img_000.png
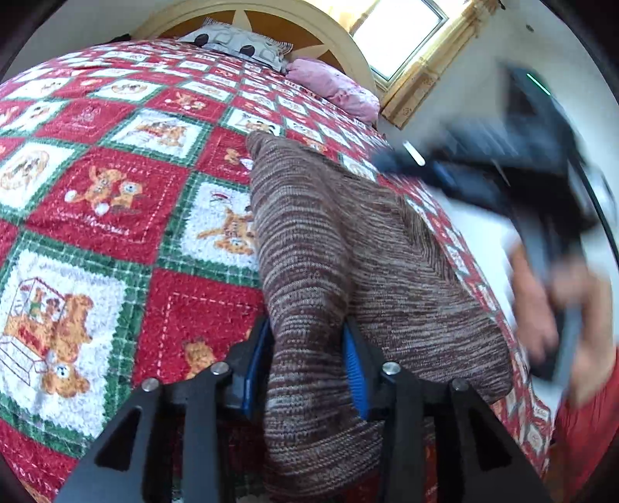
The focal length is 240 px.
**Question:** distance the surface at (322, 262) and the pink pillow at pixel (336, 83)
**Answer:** ~127.9 cm

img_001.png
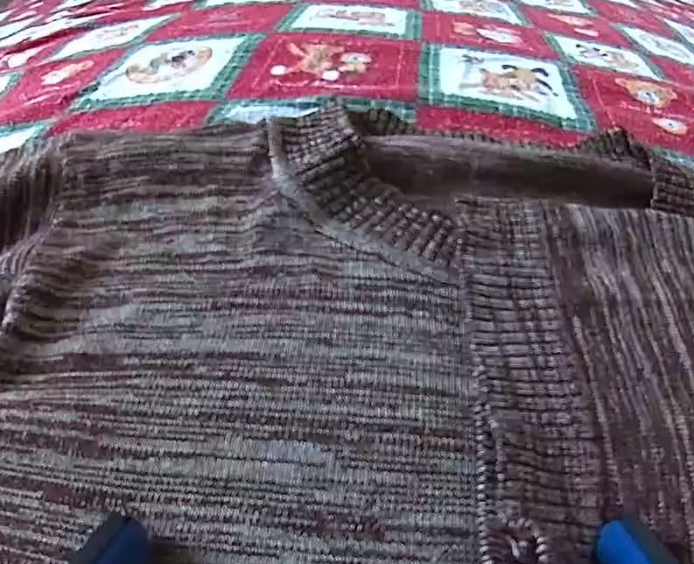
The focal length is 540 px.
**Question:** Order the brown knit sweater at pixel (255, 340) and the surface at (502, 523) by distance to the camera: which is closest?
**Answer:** the surface at (502, 523)

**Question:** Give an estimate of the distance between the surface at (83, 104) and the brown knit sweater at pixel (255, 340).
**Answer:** ~20.8 cm

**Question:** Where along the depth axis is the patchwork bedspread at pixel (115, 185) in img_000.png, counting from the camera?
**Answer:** ~11.0 cm

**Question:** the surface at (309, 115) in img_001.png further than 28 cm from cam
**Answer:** no

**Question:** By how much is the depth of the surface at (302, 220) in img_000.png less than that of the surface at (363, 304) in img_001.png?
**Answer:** 2.4 cm

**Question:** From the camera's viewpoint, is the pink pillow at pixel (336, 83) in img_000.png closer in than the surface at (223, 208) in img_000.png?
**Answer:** no

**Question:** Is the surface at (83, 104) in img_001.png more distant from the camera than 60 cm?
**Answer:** no

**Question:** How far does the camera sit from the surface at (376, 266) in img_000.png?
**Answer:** ~17.2 cm

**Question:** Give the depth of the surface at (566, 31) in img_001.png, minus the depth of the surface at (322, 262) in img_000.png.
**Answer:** 27.0 cm

